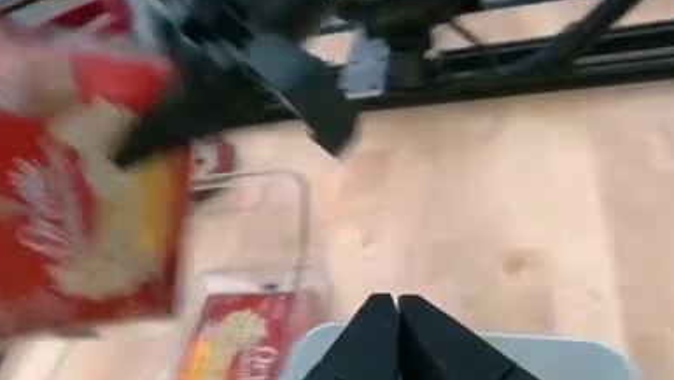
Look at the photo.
The distance between the camera and the point at column 296, row 328 comes out to 43.7 centimeters.
As far as I can tell, the red snack packet at column 83, row 209 is 28.3 centimeters from the camera.
The z-distance from the camera to the point at column 170, row 42 is 27.7 centimeters.
The straight-line distance between the point at column 286, row 258 and the red snack packet at column 83, row 209 is 25.8 centimeters.
The camera is separated from the point at column 284, row 354 by 40.6 centimeters.
